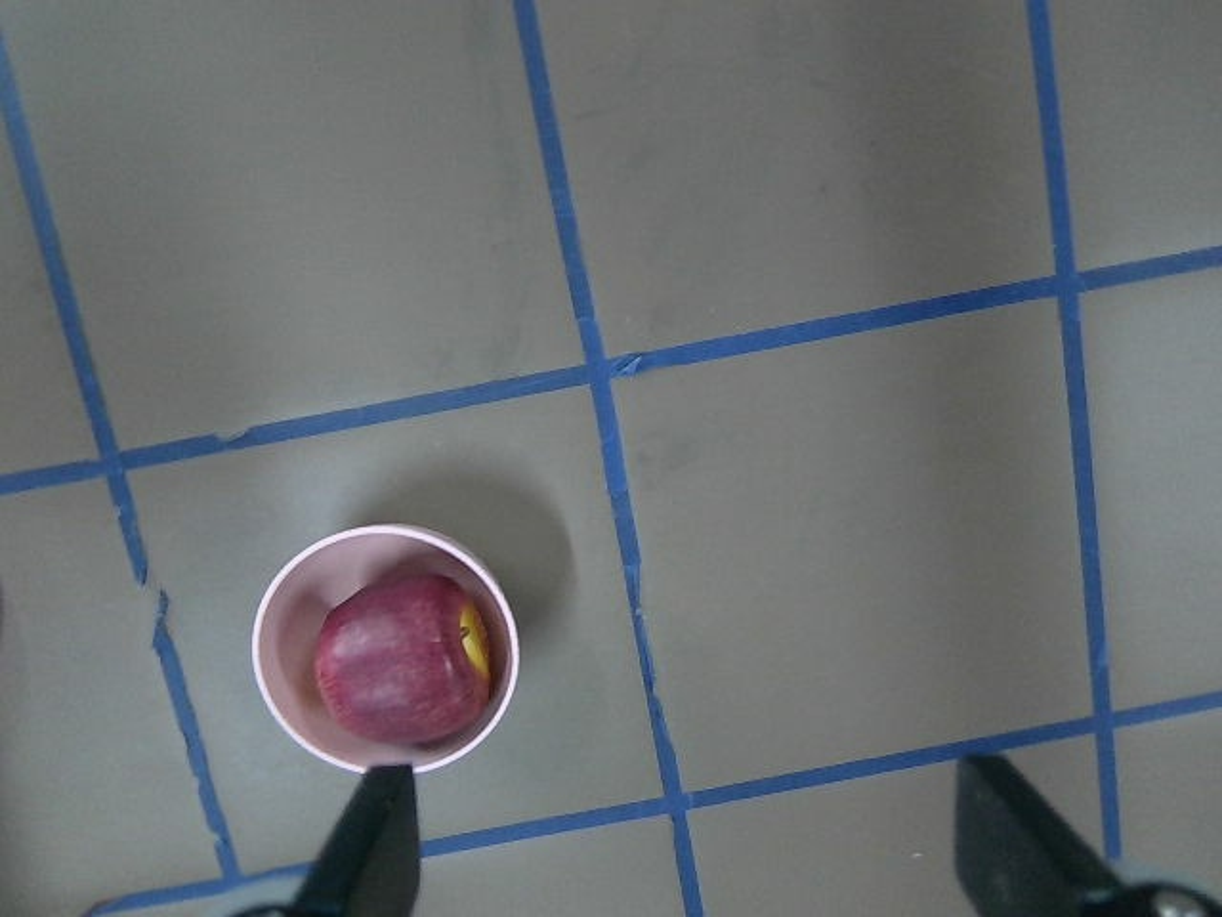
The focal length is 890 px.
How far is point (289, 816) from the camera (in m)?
0.471
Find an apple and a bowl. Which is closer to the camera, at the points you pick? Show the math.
Apple: pixel (401, 654), depth ≈ 38.5 cm
Bowl: pixel (367, 554), depth ≈ 43.6 cm
Comparison: 38.5 < 43.6
Answer: apple
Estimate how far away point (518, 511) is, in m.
0.444
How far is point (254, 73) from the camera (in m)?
0.402
